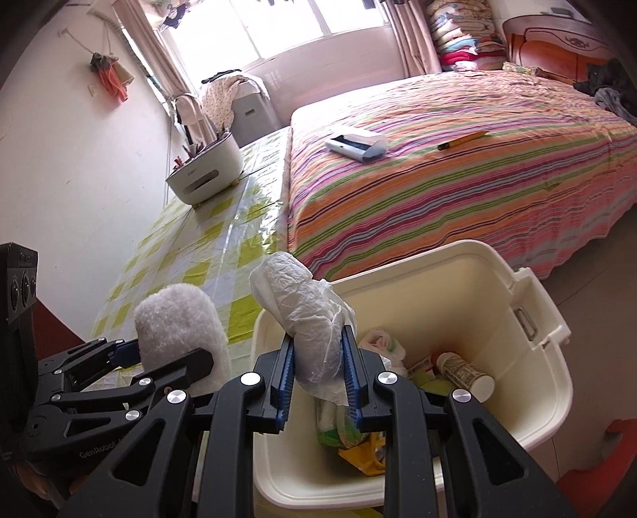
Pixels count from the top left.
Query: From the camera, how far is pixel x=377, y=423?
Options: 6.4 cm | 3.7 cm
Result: 6.4 cm
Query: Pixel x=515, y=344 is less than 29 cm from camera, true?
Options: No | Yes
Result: Yes
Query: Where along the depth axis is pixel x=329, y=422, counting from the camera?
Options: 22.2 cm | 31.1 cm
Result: 22.2 cm
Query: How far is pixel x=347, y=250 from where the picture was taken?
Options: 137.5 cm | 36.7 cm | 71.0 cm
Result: 36.7 cm
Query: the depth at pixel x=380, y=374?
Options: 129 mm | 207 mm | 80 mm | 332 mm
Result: 80 mm
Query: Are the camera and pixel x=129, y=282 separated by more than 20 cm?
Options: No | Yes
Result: Yes
